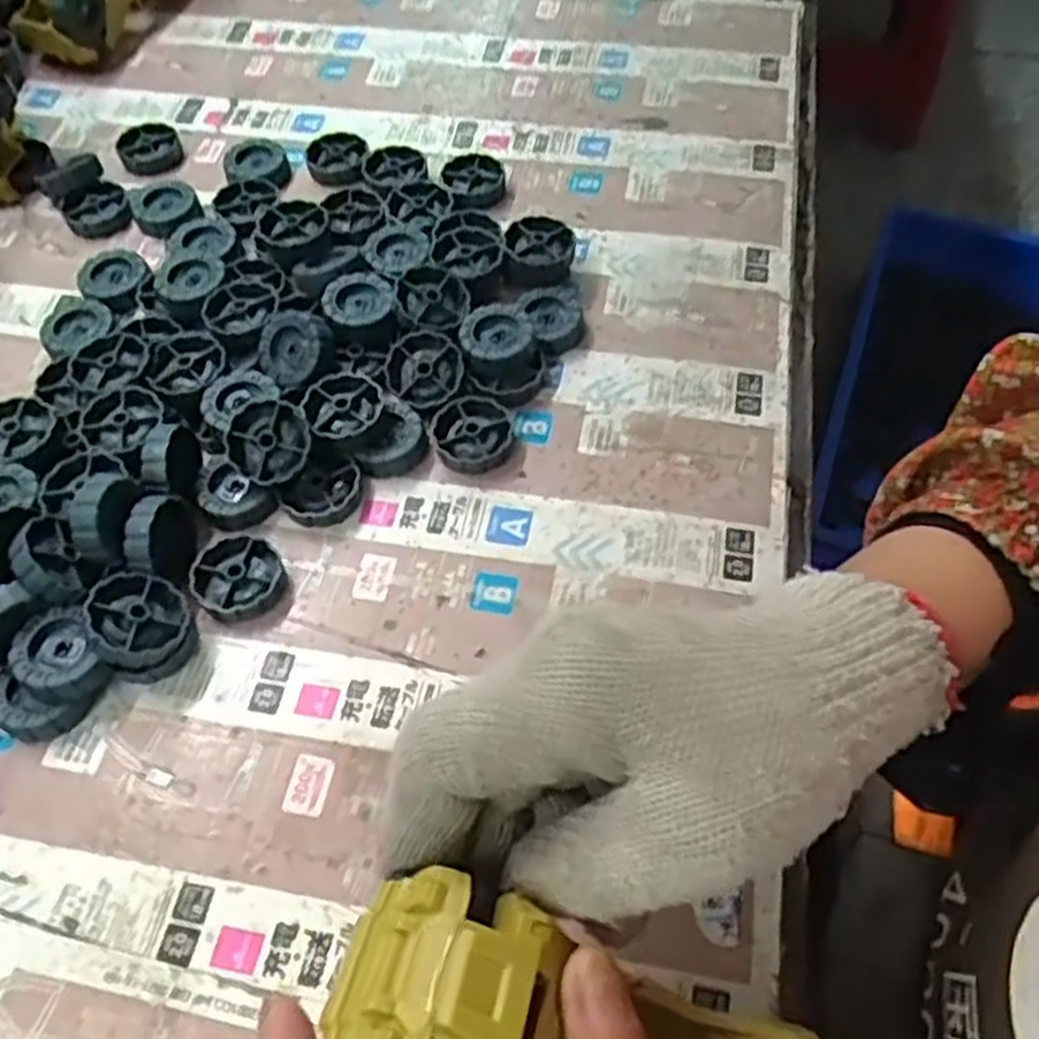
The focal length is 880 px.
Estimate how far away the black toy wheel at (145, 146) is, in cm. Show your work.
Edges: (115, 149), (183, 150)
Physical size ≈ 4.3 cm
Apparent size = √((183 - 115)² + (150 - 149)²) = 68 px
Depth = focal length × physical size / apparent size = 880 × 4.3 / 68 = 55.6 cm
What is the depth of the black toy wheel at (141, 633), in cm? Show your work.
Edges: (85, 626), (197, 626)
Physical size ≈ 4.6 cm
Apparent size = 197 - 85 = 112 px
Depth = focal length × physical size / apparent size = 880 × 4.6 / 112 = 36.1 cm
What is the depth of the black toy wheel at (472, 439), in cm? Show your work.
Edges: (430, 434), (514, 434)
Physical size ≈ 4.2 cm
Apparent size = 514 - 430 = 84 px
Depth = focal length × physical size / apparent size = 880 × 4.2 / 84 = 44.0 cm
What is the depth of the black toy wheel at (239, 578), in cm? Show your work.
Edges: (188, 578), (289, 578)
Physical size ≈ 4.5 cm
Apparent size = 289 - 188 = 101 px
Depth = focal length × physical size / apparent size = 880 × 4.5 / 101 = 39.2 cm
